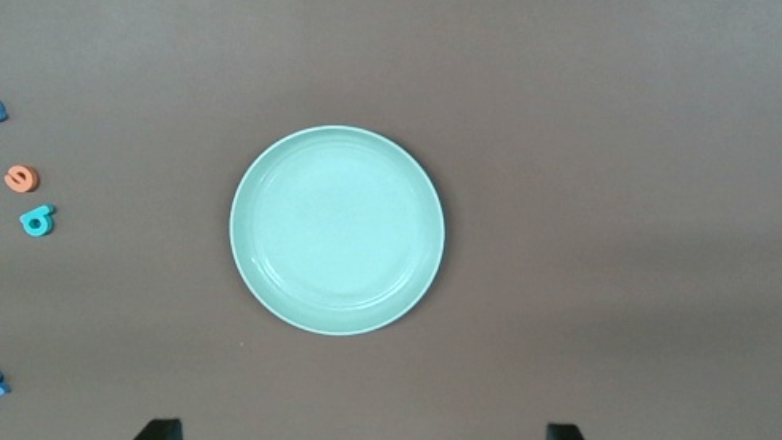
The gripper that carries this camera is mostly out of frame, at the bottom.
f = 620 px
**Estimate depth: the round mint-green plate at (337, 227).**
It's roughly 58.8 cm from the lens.

**L/R offset to the round mint-green plate at (337, 227) from the tips?**
Approximately 5.5 cm left.

